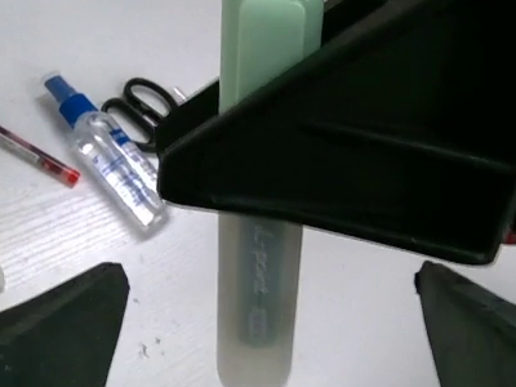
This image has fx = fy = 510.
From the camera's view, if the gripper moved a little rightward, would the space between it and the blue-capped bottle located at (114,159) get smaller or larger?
larger
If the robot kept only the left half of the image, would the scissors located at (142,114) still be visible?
yes
